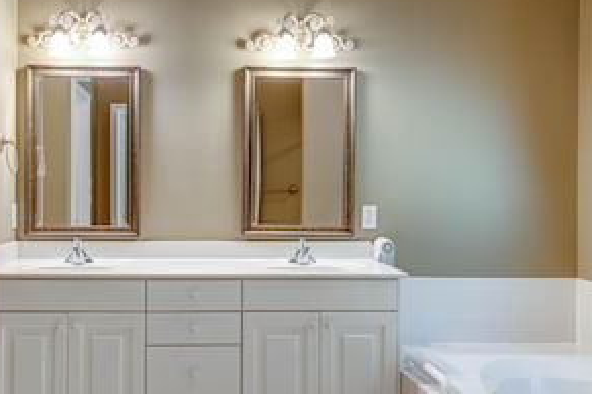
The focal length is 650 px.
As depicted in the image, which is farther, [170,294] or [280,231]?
[280,231]

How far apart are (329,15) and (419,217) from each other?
1.11m

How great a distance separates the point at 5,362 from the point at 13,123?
113cm

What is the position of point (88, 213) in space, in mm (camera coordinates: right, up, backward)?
(-1025, -80, -3068)

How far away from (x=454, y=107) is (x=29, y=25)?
7.08ft

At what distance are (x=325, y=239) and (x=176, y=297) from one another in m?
0.88

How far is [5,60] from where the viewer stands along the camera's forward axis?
2809 millimetres

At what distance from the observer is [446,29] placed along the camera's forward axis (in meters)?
3.39

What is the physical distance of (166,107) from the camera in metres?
3.16

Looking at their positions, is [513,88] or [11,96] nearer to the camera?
[11,96]

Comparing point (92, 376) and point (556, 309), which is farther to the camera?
point (556, 309)

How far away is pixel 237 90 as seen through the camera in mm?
3224

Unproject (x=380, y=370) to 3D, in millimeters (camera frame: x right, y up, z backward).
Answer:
(349, -749, -2878)

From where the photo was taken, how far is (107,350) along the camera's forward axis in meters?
2.65

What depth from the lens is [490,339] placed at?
340 centimetres

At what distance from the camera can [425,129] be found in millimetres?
3387

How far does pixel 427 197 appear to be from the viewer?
11.1 feet

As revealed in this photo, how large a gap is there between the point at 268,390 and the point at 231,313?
37 centimetres

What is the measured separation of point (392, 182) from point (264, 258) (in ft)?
2.47

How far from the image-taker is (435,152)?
3.39 metres

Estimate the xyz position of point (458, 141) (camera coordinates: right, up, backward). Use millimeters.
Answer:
(794, 279, -3406)
